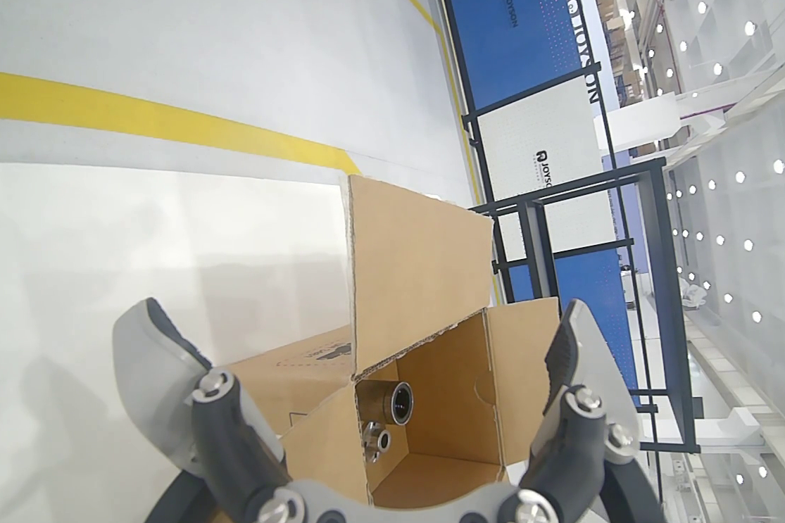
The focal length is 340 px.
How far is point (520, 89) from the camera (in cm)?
279.3
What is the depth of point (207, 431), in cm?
6.9
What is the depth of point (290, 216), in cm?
39.1
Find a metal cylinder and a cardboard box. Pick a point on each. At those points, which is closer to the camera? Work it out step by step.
Metal cylinder: at (384, 401), depth ≈ 39.0 cm
Cardboard box: at (425, 324), depth ≈ 27.5 cm
Compare the depths: 27.5 < 39.0
Closer to the camera: cardboard box
